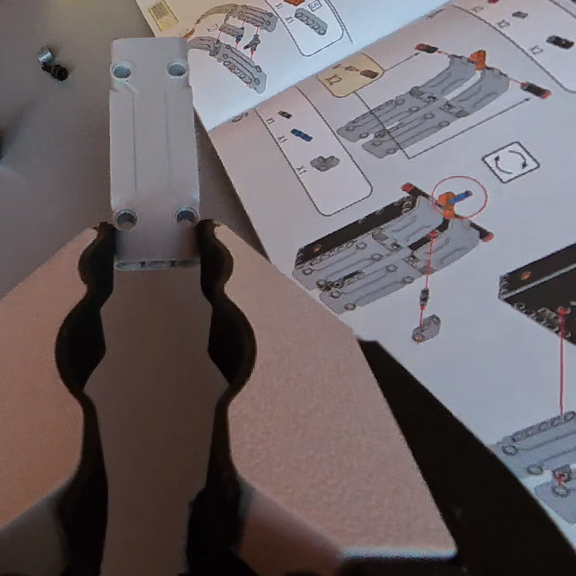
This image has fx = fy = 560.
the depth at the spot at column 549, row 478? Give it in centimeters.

The spot at column 549, row 478 sits about 14.4 centimetres away.

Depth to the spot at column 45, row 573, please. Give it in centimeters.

About 6.8 centimetres.

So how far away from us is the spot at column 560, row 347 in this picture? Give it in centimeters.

That's 15.9 centimetres.

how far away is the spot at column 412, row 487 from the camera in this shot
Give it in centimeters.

The camera is 7.6 centimetres from the spot at column 412, row 487.

